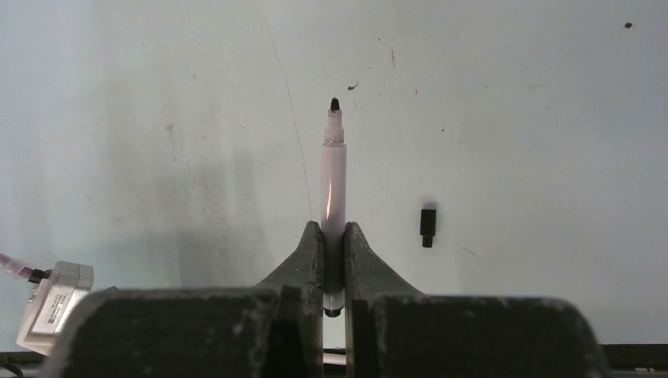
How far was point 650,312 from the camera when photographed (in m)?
0.245

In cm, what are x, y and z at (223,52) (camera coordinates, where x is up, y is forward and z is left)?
(15.7, 39.5, 12.8)

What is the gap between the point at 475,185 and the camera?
0.953ft

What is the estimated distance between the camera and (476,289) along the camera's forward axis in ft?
0.944

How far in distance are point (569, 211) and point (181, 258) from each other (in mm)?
399

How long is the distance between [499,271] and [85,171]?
0.531 metres

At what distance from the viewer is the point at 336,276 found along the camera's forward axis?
122mm

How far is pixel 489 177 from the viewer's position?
28.7 cm

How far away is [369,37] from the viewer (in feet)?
1.083

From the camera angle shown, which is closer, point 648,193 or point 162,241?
point 648,193

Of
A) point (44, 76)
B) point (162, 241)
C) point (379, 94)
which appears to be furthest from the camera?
point (44, 76)

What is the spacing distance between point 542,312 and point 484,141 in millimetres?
282

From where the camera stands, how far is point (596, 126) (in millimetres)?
260

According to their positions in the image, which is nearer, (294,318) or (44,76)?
(294,318)

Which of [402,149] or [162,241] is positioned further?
[162,241]

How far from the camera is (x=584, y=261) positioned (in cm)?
26.0

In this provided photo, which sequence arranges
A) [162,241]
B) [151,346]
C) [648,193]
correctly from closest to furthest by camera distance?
[151,346] < [648,193] < [162,241]

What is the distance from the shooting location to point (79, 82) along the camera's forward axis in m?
0.487

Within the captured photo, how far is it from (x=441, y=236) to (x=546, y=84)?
151mm

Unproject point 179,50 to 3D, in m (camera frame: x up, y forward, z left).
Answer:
(0.171, 0.420, 0.191)

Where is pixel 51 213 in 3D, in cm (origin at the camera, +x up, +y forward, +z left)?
(-3.6, 50.2, 41.7)

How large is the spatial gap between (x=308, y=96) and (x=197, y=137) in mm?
149

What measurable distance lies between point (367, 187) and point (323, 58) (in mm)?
139
